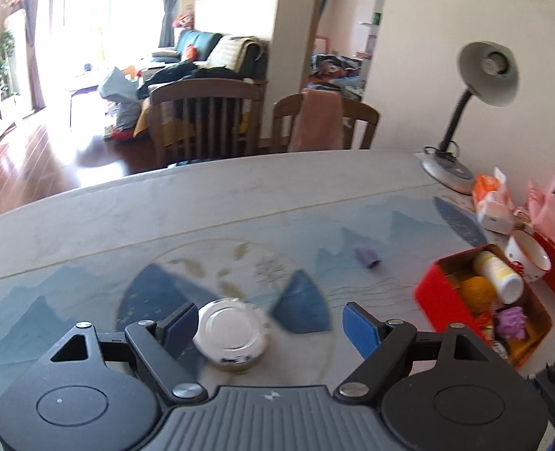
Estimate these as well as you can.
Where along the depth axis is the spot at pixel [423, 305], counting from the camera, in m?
0.328 m
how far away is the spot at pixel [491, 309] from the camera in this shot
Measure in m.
0.302 m
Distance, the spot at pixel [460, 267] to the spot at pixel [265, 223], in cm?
31.4 cm
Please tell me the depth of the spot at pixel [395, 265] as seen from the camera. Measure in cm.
38.8 cm
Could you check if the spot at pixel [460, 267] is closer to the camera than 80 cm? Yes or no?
yes
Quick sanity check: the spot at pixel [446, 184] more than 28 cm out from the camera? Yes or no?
yes
